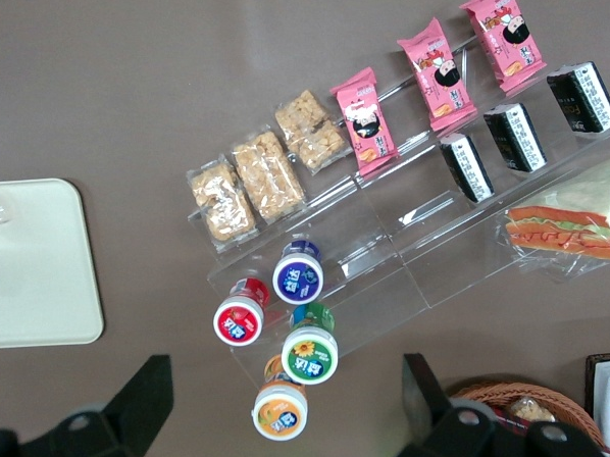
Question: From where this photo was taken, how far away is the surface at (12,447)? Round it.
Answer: Approximately 4 inches.

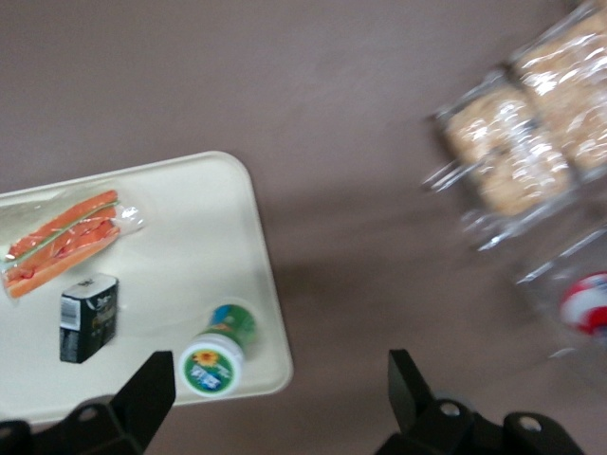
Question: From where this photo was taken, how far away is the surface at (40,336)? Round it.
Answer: Approximately 16 inches.

